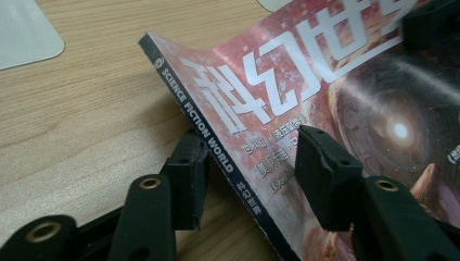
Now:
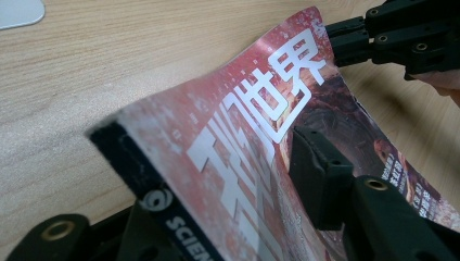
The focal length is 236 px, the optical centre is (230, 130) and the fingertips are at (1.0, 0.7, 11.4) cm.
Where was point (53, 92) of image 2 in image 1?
[63, 114]
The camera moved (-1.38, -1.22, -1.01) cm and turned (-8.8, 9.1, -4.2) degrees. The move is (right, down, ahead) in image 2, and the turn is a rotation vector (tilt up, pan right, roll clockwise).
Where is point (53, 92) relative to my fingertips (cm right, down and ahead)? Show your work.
In image 1: (63, 114)
Lens distortion: small
Without the rotation = (63, 114) rotated by (8.8, -9.1, 4.2) degrees = (-4, 56)
Shift in x = -4 - 53 = -57 px
Pixels from centre = -4 - 230 = -234 px
Depth = (focal length * move right - pixels from centre * move ahead) / shift = (236 * (-1.38) - (-234) * (-1.01)) / (-57) = (-325.68 - 236.34) / (-57) = -562.02 / (-57) = 9.9 cm
Right of the camera = (x - centre x) * depth / focal length = (53 - 230) * 9.9 / 236 = -7.4 cm
Down from the camera = (y - centre y) * depth / focal length = (92 - 130) * 9.9 / 236 = -1.6 cm
From the fingertips = (right, down, depth) - fingertips = (-7.4, -1.6, 9.9) - (1.0, 0.7, 11.4) = (-8.4, -2.3, -1.5) cm
Between the fingers? no
